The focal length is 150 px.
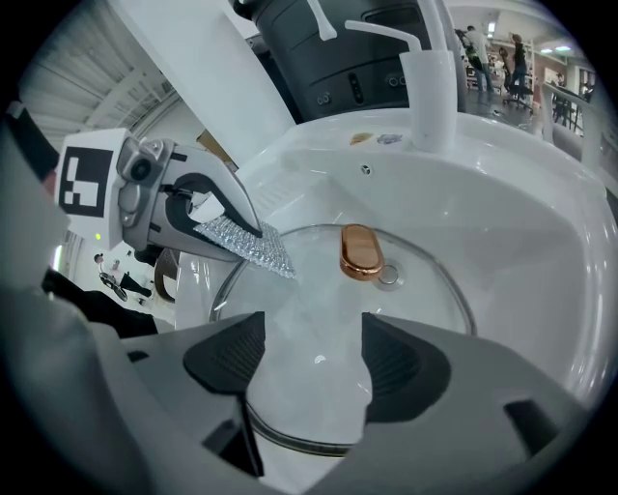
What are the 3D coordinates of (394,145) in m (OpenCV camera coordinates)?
(0.117, -0.138, 0.169)

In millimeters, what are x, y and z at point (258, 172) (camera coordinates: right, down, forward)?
(-163, -211, 401)

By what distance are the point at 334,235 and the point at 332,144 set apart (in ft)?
0.593

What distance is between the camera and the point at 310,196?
30.8 centimetres

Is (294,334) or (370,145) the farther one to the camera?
(294,334)

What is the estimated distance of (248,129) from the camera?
38.4 centimetres

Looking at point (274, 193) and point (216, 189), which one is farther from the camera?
point (274, 193)

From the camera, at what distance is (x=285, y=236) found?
0.275 metres

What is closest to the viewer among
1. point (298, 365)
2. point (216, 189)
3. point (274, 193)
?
point (216, 189)

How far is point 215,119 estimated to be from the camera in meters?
0.321

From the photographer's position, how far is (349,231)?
14.5 cm

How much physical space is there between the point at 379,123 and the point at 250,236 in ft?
0.943

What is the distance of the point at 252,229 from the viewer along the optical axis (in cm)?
13.2

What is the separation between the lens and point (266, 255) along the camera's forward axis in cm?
12.2

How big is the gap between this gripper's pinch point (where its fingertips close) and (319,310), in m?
0.151

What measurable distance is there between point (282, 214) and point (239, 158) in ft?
1.287

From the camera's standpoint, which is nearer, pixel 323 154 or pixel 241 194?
pixel 241 194

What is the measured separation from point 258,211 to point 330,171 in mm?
180

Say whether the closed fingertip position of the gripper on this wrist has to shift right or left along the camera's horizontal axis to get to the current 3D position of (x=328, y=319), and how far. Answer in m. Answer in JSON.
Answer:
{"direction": "right", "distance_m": 0.035}

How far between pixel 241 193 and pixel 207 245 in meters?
0.059

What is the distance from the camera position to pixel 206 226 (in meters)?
0.096

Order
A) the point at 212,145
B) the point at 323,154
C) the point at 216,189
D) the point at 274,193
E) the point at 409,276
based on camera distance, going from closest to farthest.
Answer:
1. the point at 216,189
2. the point at 409,276
3. the point at 323,154
4. the point at 274,193
5. the point at 212,145

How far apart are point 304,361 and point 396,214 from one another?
28.4cm

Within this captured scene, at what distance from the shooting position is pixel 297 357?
0.654 ft

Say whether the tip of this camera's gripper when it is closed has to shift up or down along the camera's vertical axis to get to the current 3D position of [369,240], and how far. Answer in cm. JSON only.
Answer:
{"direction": "up", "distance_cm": 5.5}

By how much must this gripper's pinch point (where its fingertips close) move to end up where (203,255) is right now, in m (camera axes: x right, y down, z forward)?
(-0.098, -0.040, 0.015)

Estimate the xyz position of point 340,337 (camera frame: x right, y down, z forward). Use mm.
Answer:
(45, 152, 204)
